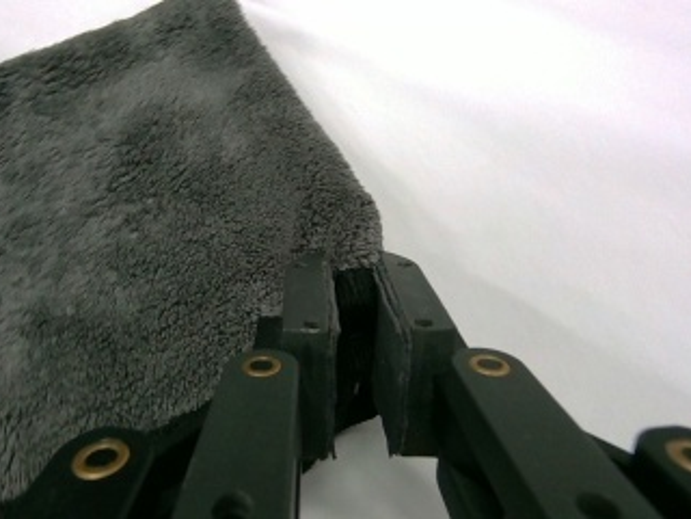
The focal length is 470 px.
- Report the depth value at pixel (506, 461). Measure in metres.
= 0.053
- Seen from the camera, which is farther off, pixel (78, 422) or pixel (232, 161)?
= pixel (232, 161)
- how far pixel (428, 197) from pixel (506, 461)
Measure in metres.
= 0.101
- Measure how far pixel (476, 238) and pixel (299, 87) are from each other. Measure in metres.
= 0.086
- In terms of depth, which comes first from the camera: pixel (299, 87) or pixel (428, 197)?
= pixel (428, 197)
